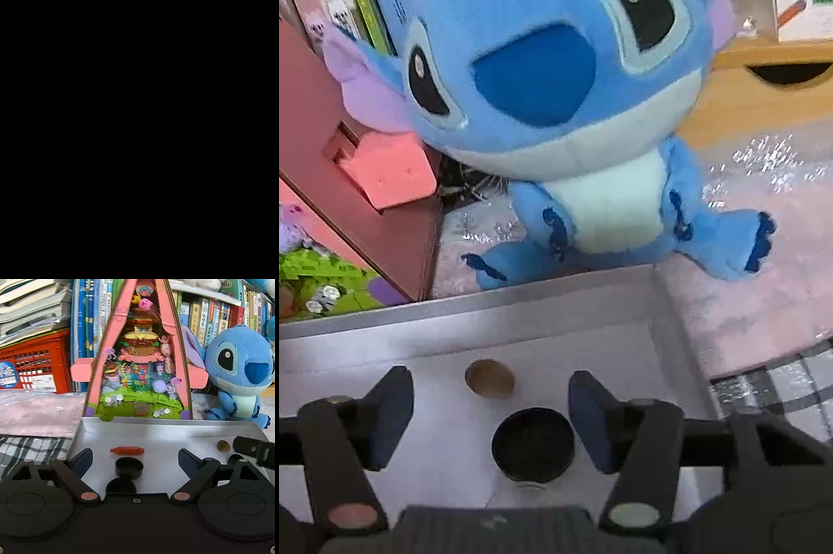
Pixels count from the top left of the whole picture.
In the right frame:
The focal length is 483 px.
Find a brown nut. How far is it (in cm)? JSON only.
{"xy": [489, 377], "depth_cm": 20.5}
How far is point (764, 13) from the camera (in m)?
0.252
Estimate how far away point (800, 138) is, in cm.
27.0
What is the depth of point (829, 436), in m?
0.148
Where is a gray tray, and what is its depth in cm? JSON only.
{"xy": [672, 329], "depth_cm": 18.8}
